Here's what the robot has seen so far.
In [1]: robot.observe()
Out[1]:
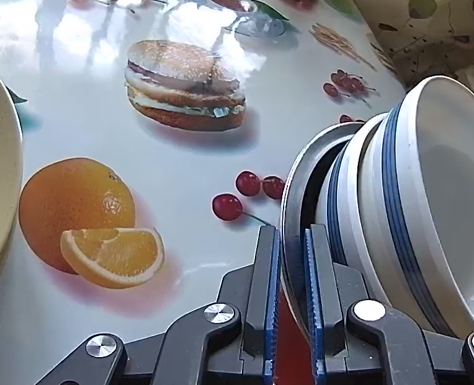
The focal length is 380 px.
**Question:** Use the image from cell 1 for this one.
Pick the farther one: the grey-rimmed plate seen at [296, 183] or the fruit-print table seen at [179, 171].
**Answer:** The fruit-print table.

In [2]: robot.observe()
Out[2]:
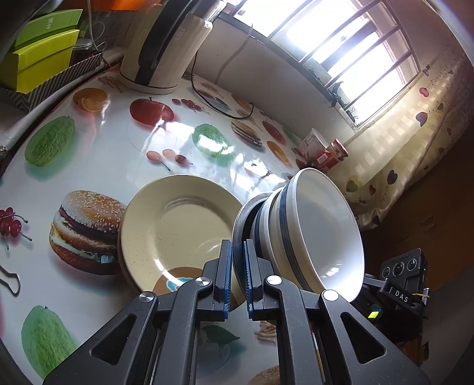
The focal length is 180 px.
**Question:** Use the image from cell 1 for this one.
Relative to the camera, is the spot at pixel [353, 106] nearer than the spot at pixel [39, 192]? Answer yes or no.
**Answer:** No.

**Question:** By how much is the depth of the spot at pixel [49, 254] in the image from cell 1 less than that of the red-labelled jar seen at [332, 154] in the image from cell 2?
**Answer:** 11.8 inches.

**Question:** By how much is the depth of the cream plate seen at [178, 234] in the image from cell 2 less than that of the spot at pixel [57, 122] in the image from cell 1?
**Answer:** 1.3 inches.

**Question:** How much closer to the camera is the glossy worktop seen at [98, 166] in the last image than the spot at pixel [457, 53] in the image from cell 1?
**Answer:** 17.2 inches.

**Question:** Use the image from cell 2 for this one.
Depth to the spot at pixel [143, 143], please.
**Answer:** ~8.7 inches.

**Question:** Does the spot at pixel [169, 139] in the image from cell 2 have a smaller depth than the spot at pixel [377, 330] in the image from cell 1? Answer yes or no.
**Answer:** No.

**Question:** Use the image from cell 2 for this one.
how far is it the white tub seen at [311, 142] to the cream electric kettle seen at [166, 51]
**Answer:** ~19.6 inches.

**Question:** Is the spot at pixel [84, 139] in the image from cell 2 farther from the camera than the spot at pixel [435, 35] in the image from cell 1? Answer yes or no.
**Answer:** No.

